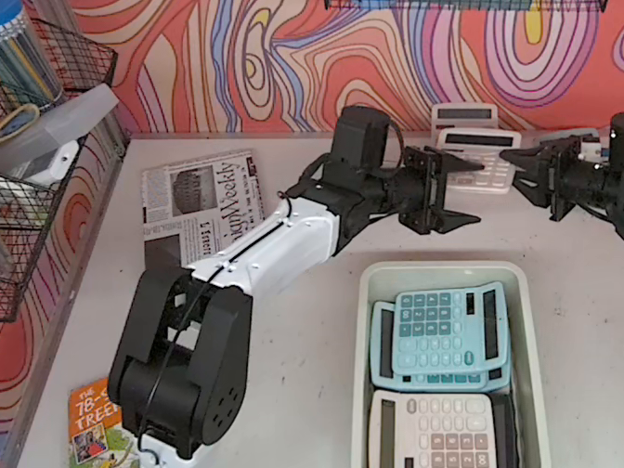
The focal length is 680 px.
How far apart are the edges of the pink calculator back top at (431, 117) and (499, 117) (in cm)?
12.2
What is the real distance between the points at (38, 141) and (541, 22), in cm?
75.0
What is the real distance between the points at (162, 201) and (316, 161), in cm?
43.7
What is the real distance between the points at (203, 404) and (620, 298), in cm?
68.2
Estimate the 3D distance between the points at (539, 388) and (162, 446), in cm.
41.4
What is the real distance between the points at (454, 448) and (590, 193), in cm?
34.7
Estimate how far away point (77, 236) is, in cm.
114.2
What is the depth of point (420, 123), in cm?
124.8
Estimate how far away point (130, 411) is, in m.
0.538
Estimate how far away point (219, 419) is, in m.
0.539
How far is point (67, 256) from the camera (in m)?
1.093
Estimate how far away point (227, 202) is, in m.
1.081
